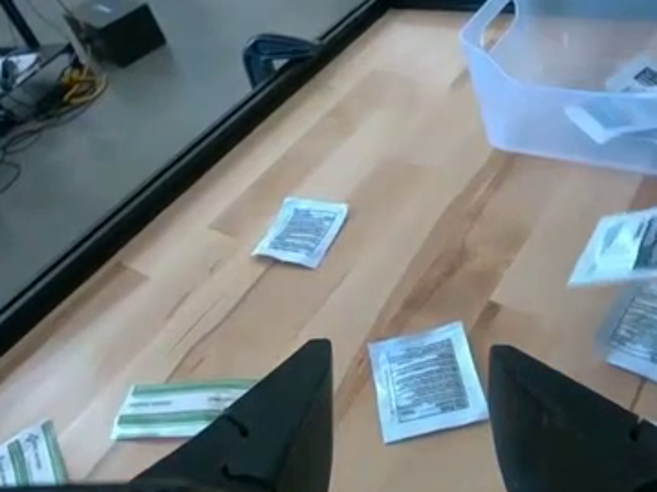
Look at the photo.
In this wrist camera shot, should the green strip at <13, 445> be moved to the right or to the left to line up with the gripper?
right

With respect to the image's vertical axis, is the thin white packet at <310, 220> displaced down or up from the green strip at <13, 445>?
up

To reach the green strip at <13, 445>, does the thin white packet at <310, 220> need to go left or right, judging by the image?
left

